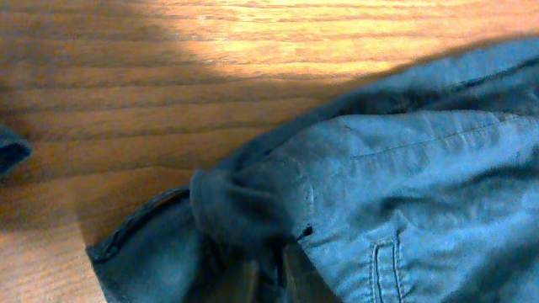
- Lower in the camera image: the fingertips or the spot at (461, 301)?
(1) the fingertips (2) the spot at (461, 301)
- (2) the spot at (461, 301)
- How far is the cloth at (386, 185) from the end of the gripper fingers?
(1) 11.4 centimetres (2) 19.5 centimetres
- (1) 11.4 centimetres
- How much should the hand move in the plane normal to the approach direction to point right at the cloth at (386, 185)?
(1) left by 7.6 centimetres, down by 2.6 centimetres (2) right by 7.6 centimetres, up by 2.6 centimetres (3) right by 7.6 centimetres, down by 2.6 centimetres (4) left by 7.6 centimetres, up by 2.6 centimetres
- (3) right by 7.6 centimetres, down by 2.6 centimetres
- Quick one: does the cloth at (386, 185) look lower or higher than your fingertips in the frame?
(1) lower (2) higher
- (2) higher
